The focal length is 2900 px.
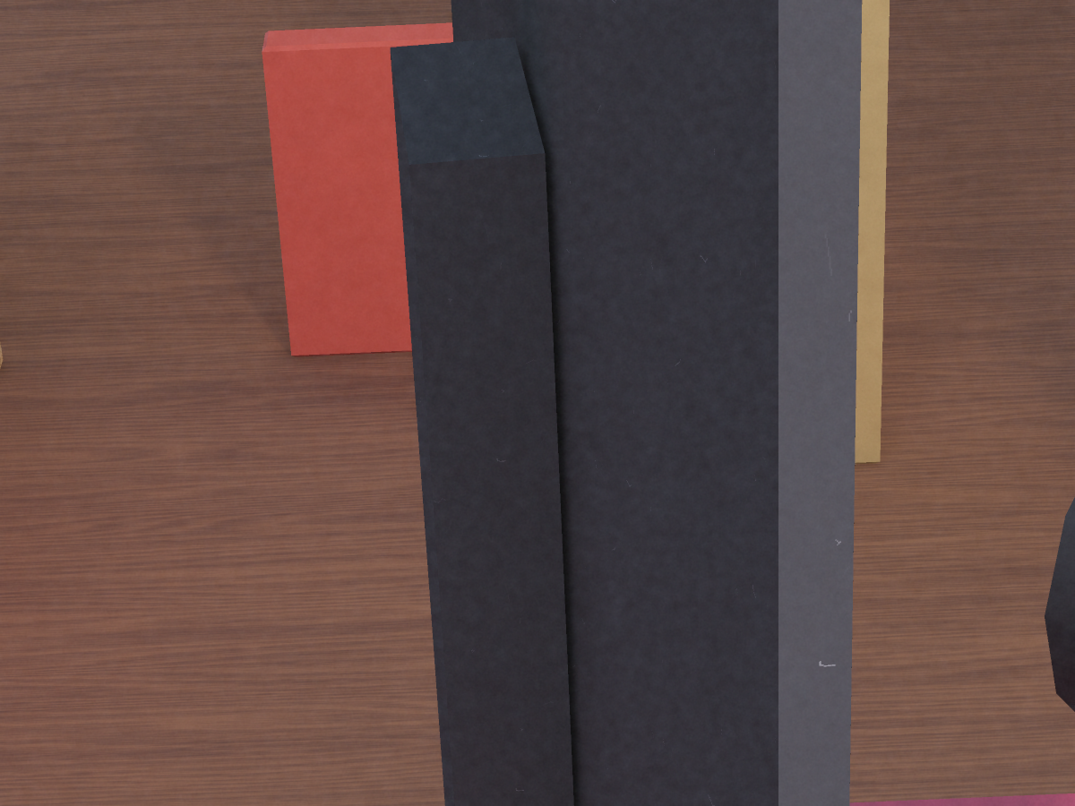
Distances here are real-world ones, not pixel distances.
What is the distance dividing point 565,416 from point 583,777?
83 millimetres

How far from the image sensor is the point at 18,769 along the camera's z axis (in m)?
2.392

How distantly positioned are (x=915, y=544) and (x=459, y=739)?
206.3cm

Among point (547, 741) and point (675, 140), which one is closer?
point (675, 140)

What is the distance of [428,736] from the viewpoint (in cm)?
240.8

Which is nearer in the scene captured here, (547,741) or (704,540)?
(704,540)

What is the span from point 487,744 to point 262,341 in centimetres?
242.9

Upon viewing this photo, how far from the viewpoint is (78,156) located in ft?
11.220

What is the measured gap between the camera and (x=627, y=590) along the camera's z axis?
46.9 cm

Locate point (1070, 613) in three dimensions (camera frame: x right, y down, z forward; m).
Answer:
(0.110, 0.044, 0.599)

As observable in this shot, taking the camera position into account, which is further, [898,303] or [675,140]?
[898,303]

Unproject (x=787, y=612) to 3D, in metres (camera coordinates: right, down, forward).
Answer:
(0.027, 0.022, 0.308)

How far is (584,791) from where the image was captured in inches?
23.49

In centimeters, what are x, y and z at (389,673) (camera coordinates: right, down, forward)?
(-12.7, 23.1, 248.9)

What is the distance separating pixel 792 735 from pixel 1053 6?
346.9 centimetres

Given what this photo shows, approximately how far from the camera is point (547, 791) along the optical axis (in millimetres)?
607

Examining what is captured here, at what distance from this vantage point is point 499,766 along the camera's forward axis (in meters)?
0.602

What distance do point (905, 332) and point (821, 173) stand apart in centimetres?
270.8

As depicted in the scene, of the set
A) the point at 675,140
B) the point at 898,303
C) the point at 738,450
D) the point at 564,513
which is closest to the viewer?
the point at 738,450

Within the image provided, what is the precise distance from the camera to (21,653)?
8.324ft

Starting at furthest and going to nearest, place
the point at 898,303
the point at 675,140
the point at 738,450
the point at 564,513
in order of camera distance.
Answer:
1. the point at 898,303
2. the point at 564,513
3. the point at 675,140
4. the point at 738,450

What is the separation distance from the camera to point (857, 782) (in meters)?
2.331
